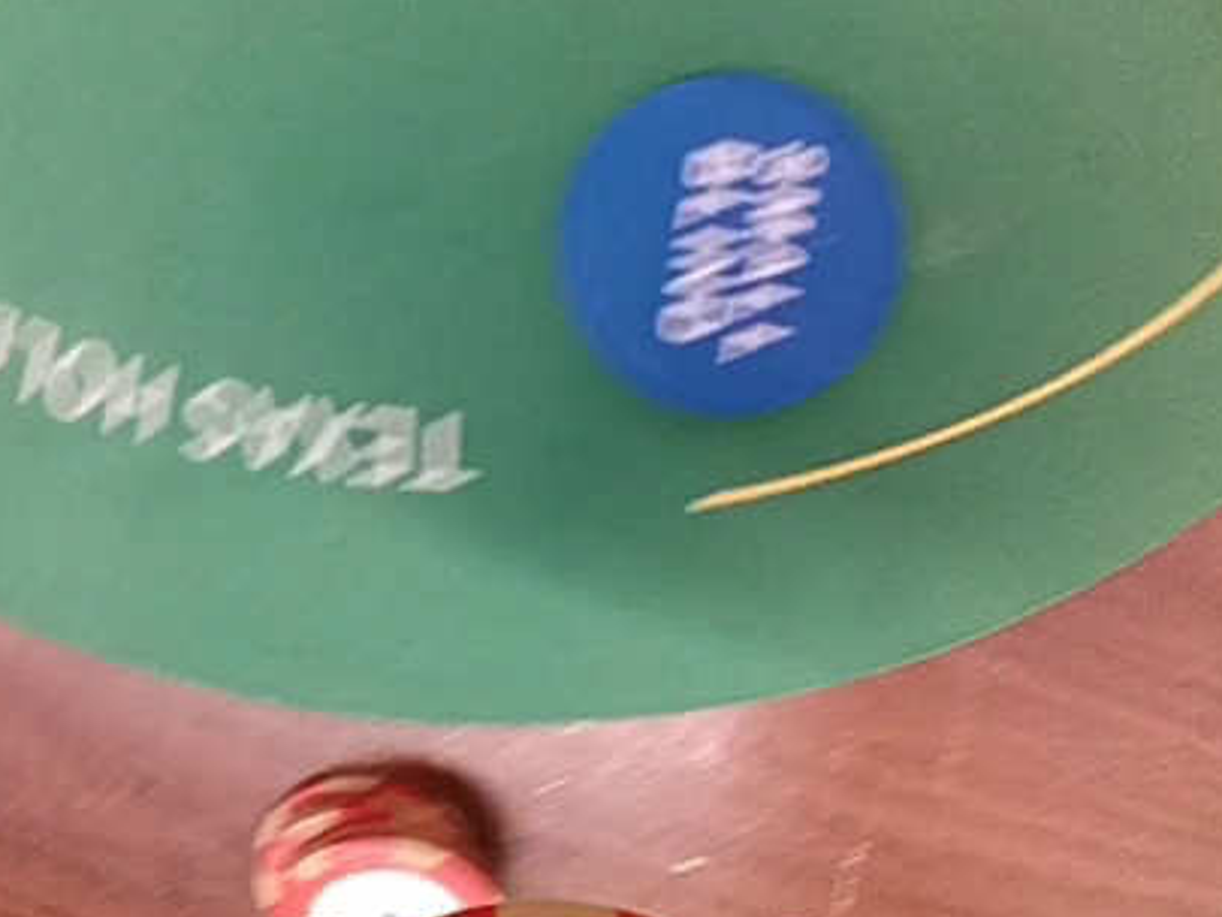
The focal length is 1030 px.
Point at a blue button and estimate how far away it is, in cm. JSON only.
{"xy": [734, 227], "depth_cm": 13.8}
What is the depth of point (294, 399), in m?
0.152
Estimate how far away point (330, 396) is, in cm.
15.1
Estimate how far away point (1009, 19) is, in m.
0.133
